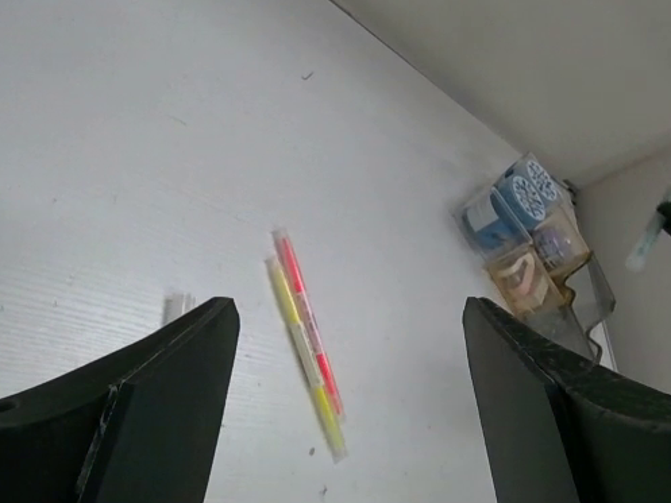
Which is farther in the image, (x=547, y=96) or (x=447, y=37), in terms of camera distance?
(x=547, y=96)

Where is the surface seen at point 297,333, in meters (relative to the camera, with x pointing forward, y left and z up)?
(0.381, 0.027, -0.059)

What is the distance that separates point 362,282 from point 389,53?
335mm

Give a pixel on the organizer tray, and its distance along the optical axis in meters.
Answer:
(538, 271), 0.573 meters

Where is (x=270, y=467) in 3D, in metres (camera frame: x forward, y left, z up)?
(0.332, 0.040, -0.135)

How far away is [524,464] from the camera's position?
91 millimetres

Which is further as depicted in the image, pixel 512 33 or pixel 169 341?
pixel 512 33

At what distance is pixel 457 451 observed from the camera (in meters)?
0.45

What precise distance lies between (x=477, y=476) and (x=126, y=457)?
44.3 centimetres

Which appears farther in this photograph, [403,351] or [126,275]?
[403,351]

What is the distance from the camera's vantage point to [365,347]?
0.43 meters

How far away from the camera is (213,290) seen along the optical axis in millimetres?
353

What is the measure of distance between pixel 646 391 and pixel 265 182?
367 mm

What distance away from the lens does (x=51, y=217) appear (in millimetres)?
302

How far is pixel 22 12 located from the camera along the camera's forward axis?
0.34 metres

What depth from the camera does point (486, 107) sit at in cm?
77.1

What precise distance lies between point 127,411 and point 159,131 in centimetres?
32.2

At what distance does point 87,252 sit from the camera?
30.7 cm
